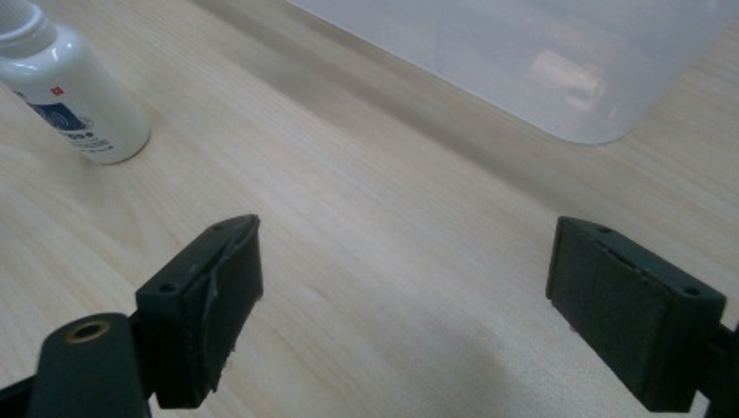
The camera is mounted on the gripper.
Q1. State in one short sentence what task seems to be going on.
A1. The open gripper may be about to pick up an item and place it in or take it from the bin.

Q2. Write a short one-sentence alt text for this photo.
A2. An open black gripper hovers over a pale wood-grain surface near a white bottle and a translucent plastic container.

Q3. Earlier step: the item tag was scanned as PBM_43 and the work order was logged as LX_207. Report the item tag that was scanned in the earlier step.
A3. PBM_43

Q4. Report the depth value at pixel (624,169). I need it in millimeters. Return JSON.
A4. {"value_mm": 163}

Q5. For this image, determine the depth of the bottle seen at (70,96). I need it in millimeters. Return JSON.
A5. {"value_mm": 141}

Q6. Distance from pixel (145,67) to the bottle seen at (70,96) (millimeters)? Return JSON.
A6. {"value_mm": 77}

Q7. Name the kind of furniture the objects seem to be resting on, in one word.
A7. Table

